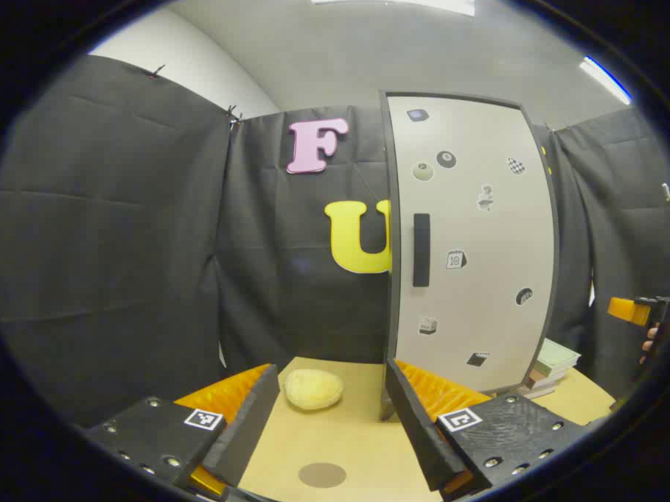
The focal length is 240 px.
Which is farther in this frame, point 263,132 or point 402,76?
point 402,76

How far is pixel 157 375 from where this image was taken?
592 mm

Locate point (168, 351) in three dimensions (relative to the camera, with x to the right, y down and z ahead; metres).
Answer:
(-0.668, 0.461, 0.684)

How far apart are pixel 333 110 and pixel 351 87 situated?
5.505 feet

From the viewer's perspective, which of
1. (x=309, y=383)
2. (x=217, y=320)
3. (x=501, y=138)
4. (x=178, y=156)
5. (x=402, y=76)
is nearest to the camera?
(x=501, y=138)

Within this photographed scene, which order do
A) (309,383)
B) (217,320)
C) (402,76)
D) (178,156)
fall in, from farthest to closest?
1. (402,76)
2. (217,320)
3. (178,156)
4. (309,383)

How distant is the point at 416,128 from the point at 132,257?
975 mm

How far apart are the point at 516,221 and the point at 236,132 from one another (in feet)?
4.529

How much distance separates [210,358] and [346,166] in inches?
47.38

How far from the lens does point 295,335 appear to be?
38.49 inches

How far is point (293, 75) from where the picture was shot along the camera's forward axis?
1953 millimetres

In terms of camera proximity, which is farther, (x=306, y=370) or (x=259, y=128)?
(x=259, y=128)

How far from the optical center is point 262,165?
1.064 meters

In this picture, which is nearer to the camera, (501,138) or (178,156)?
(501,138)

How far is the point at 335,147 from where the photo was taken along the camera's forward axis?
3.390 ft

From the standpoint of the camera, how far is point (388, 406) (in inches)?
19.83

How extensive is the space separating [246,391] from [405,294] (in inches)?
15.59

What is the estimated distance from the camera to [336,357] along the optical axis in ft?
3.104

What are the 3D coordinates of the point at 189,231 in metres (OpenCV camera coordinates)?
(-0.631, -0.095, 0.872)

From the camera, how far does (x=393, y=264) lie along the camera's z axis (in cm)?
46.0

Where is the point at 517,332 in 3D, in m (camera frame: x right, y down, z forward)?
(0.424, 0.216, 0.392)

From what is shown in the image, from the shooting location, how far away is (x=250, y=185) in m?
1.055

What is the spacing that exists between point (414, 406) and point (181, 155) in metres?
1.180
